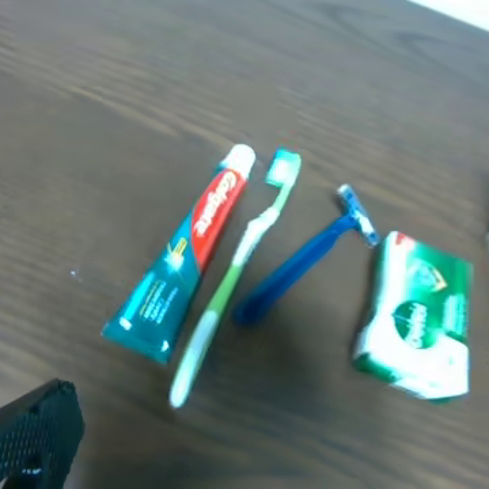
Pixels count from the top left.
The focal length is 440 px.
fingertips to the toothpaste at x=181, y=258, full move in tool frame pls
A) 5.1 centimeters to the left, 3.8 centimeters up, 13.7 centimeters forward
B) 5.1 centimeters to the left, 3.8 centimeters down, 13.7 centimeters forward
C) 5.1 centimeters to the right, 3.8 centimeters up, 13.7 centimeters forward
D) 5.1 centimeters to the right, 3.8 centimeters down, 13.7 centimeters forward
B) 5.1 centimeters to the left, 3.8 centimeters down, 13.7 centimeters forward
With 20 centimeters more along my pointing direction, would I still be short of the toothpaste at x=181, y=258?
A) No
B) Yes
A) No
